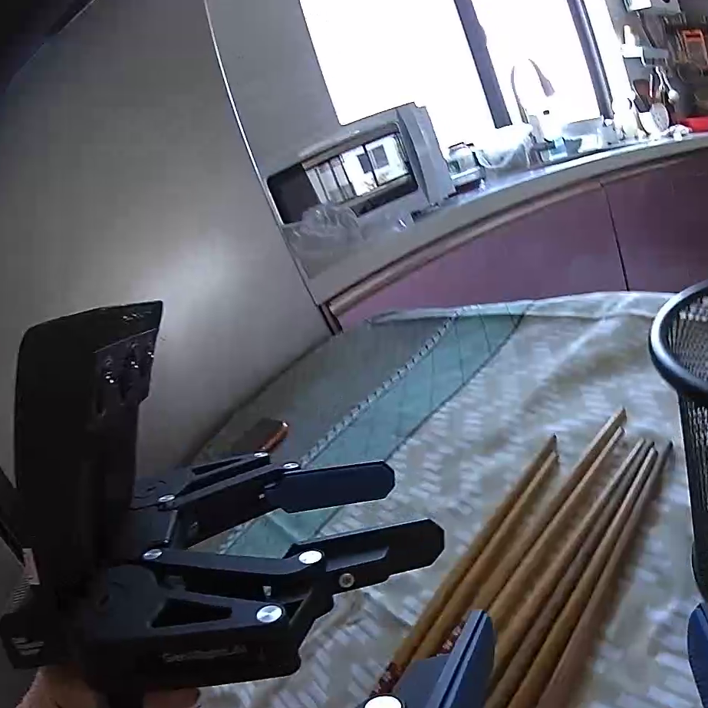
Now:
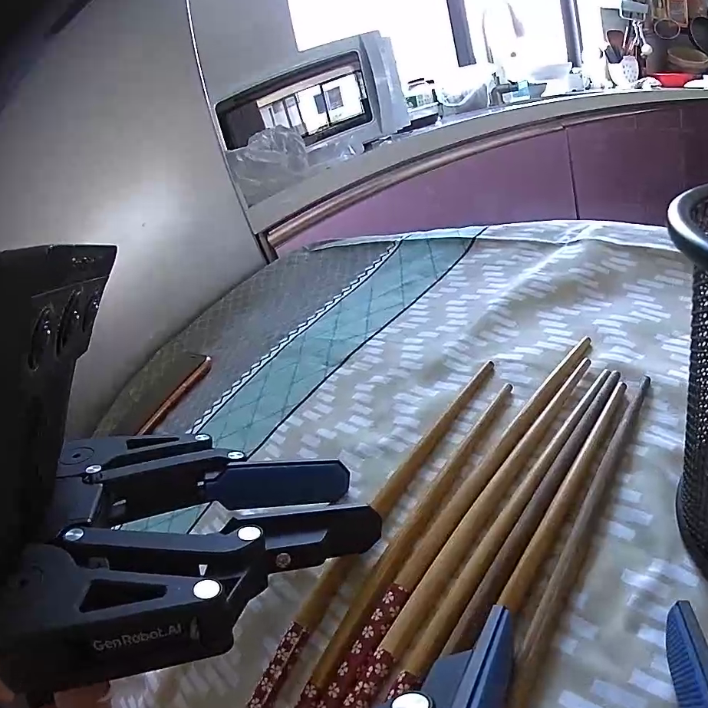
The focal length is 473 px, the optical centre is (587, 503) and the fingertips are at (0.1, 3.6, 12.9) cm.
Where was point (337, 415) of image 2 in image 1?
[409, 481]
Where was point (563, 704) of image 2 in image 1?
out of view
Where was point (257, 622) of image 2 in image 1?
[345, 653]
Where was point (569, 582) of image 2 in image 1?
[599, 615]
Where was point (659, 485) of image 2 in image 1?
[677, 536]
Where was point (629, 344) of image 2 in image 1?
[658, 413]
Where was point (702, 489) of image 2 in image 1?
[705, 543]
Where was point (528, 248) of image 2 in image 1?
[571, 323]
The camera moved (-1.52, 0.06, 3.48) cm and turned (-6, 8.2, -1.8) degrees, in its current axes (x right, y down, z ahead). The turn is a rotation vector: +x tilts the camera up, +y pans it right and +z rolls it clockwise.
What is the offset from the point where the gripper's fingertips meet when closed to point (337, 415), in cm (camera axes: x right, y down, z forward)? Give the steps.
In image 1: (409, 481)
Lens distortion: too large to triangulate
Depth by eye ≈ 21.2 cm
Right of the camera ≈ -12.7 cm
Down from the camera ≈ -4.5 cm
From the fingertips = (right, down, depth) − fingertips = (-12.7, -4.5, 21.2) − (0.1, 3.6, 12.9) = (-12.8, -8.1, 8.3) cm
Between the fingers? no
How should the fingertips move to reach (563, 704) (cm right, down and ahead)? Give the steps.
In image 1: out of view, so can't triangulate
Depth by eye ≈ 12.0 cm
Right of the camera ≈ -0.6 cm
Down from the camera ≈ 5.4 cm
From the fingertips = (right, down, depth) − fingertips = (-0.6, 5.4, 12.0) − (0.1, 3.6, 12.9) = (-0.7, 1.8, -0.9) cm
Between the fingers? maybe
